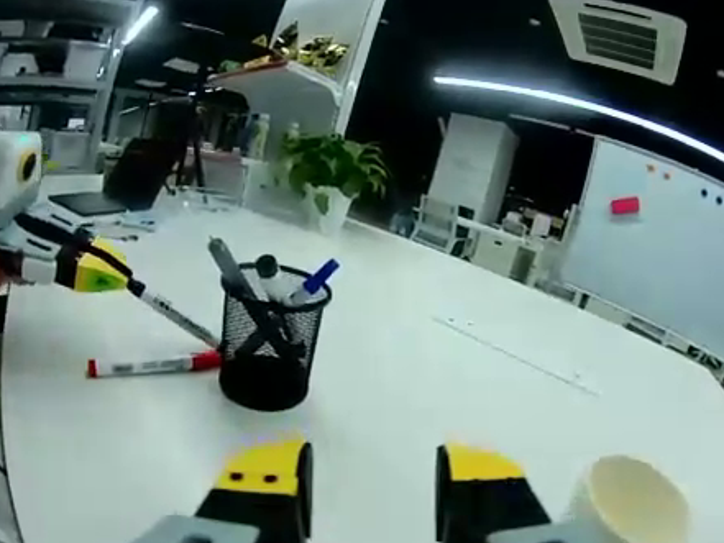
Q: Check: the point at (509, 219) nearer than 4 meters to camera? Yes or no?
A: no
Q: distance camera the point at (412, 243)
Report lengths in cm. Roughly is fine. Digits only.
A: 126
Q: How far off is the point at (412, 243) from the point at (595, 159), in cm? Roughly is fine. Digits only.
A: 78
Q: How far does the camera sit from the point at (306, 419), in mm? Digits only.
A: 260
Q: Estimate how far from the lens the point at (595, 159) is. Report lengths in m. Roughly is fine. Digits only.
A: 1.02
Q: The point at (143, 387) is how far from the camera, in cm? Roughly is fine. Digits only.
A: 23
